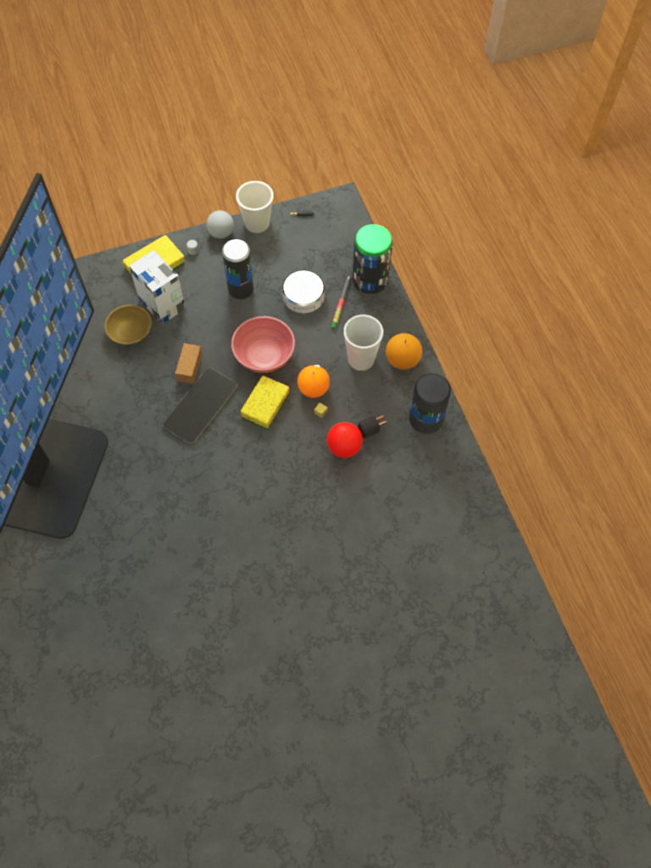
Query: Measure how far the cup seen at (255, 205) and the monitor seen at (38, 374) are from each other.
Result: 0.65 m
Query: What's the depth to the monitor seen at (38, 374)?
Result: 1.57 m
Query: Tell me how far into the scene the pen seen at (341, 303) sits, measured from the camera.
Result: 1.89 m
Query: Is the gap between the camera and the surface at (481, 22) smaller than 2 m?
Result: No
Query: Tell me how far into the scene the cup seen at (255, 205) sits, measured from the camera.
Result: 1.97 m
